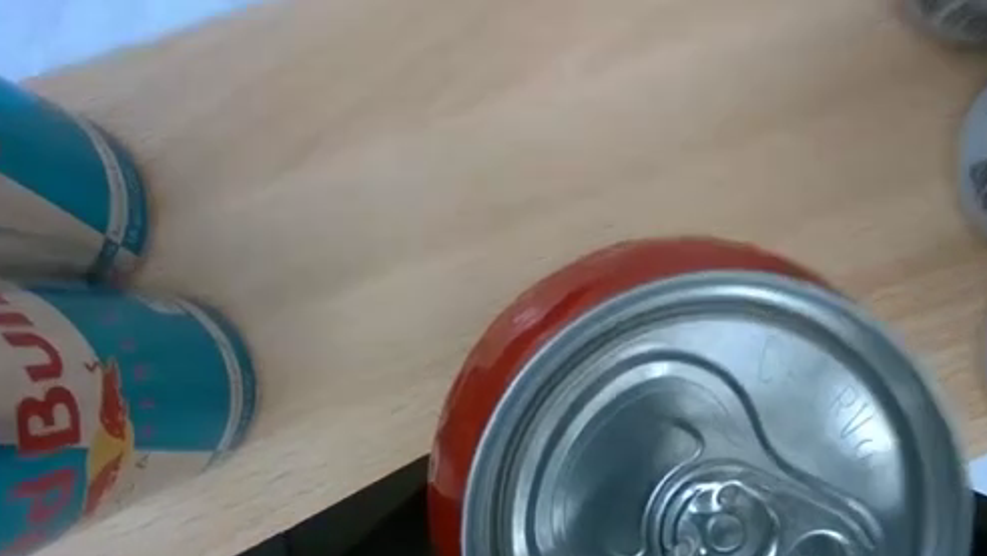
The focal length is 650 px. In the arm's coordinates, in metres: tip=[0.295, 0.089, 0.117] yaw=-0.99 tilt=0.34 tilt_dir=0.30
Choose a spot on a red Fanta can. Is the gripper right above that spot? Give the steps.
Red Fanta can: pixel (701, 472)
Spot straight below the gripper: (649, 480)
Error right in the image ≈ -0.001 m
Error up in the image ≈ 0.008 m
Image right, in the arm's axes = (cos(yaw), sin(yaw)) = (cos(-0.99), sin(-0.99)) = (0.549, -0.836)
Image up, in the arm's axes = (-sin(yaw), cos(yaw)) = (0.836, 0.549)
Move = error right · image right + error up · image up = -0.001 · (0.549, -0.836) + 0.008 · (0.836, 0.549) = (0.006, 0.005) m
Goal = tip + move = (0.295, 0.089) + (0.006, 0.005) = (0.301, 0.094) m
Length of the move = √(0.006² + 0.005²) = 0.008 m
Lined up (within 0.02 m)? 0.008 < 0.02, so yes
